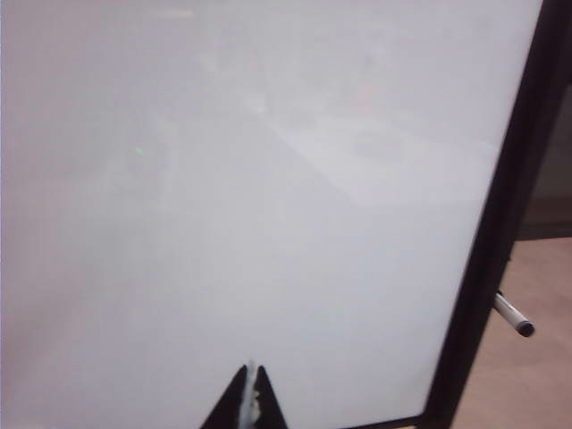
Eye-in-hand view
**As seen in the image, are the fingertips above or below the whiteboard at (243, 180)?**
below

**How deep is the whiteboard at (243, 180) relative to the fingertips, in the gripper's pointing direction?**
~22.5 cm

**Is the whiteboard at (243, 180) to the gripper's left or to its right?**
left

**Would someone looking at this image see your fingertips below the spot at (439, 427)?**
no

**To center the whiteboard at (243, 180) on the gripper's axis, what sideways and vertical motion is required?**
left by 3.4 cm; down by 6.5 cm

